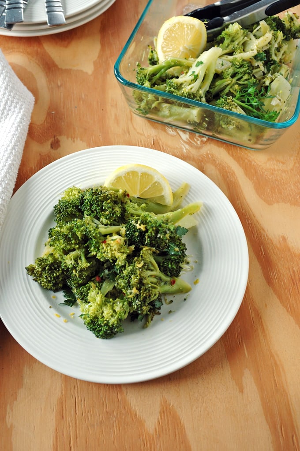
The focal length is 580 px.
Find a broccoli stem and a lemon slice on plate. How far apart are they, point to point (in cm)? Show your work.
Broccoli stem: pixel (181, 212), depth ≈ 57.6 cm
Lemon slice on plate: pixel (141, 183), depth ≈ 57.5 cm
Gap across the image ≈ 4.9 cm
Depth gap = 57.6 - 57.5 = 0.1 cm
Straight-line distance = √(gap across the image² + depth gap²) = √(4.9² + 0.1²) = 4.9 cm
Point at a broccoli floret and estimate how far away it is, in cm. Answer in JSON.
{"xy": [147, 282], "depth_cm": 52.0}
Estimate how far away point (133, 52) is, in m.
0.681
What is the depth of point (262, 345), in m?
0.560
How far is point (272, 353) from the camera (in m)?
0.556
